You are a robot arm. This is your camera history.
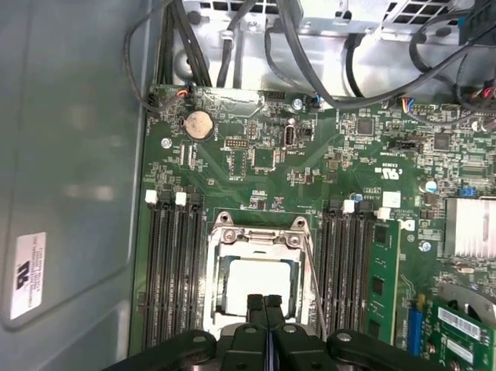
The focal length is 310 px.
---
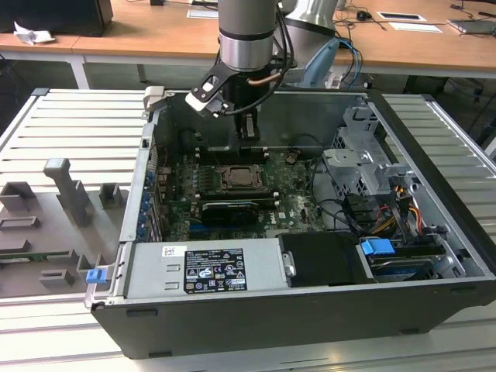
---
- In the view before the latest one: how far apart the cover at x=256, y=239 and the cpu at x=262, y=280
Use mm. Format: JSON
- {"value_mm": 29}
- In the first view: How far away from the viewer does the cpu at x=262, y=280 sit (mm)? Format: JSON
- {"value_mm": 217}
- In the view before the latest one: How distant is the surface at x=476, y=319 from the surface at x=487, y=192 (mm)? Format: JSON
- {"value_mm": 104}
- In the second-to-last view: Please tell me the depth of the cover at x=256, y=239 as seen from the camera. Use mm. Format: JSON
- {"value_mm": 221}
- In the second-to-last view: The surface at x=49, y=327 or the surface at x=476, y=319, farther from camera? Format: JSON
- {"value": "surface at x=476, y=319"}
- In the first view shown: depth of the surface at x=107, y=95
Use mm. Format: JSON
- {"value_mm": 172}
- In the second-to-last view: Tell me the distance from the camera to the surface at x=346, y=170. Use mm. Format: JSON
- {"value_mm": 230}
